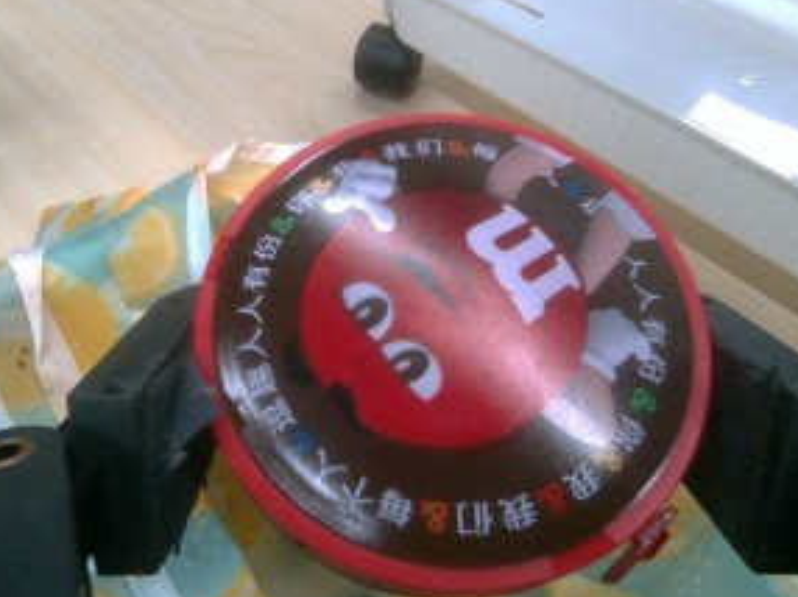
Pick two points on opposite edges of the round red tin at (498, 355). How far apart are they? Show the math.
Actual size ≈ 6.5 cm
Edge pixels: (199, 355), (707, 355)
Apparent size = 707 − 199 = 508 px
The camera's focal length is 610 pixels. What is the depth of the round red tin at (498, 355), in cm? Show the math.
Distance = focal length × actual size / apparent size = 610 × 6.5 / 508 = 7.8 cm
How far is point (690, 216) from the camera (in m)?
0.294
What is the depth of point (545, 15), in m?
0.335
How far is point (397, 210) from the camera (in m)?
0.087
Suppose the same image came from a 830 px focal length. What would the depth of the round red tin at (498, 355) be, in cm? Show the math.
Distance = focal length × actual size / apparent size = 830 × 6.5 / 508 = 10.6 cm
